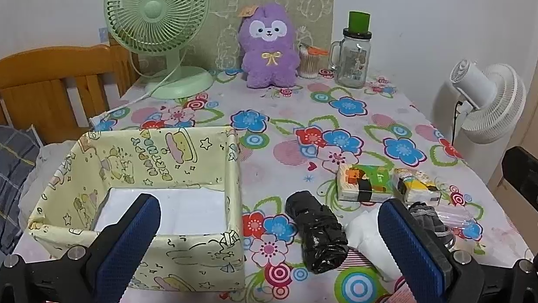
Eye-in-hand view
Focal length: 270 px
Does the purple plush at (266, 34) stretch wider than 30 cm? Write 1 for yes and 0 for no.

0

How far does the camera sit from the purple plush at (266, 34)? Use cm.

That's 62.0 cm.

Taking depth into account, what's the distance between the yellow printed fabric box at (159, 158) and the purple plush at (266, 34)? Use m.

Around 0.421 m, point to point.

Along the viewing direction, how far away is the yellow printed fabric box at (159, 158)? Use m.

The camera is 0.306 m from the yellow printed fabric box at (159, 158).

